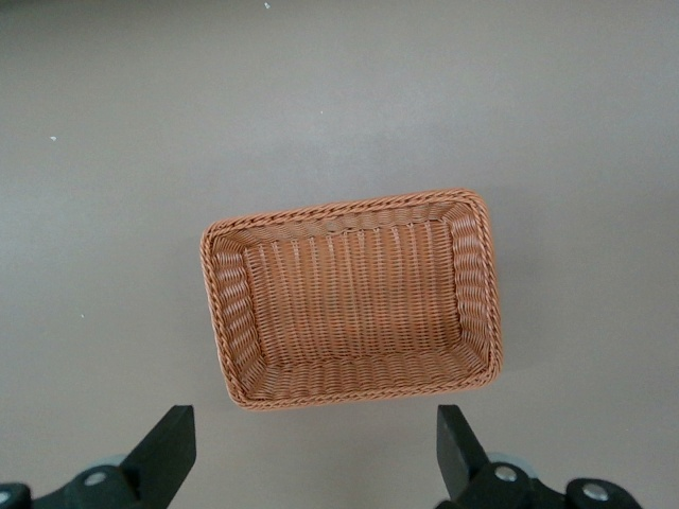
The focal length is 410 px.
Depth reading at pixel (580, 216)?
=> About 53 centimeters.
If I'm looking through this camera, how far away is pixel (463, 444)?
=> The depth is 12 centimeters.
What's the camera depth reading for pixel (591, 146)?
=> Estimated at 51 centimeters.
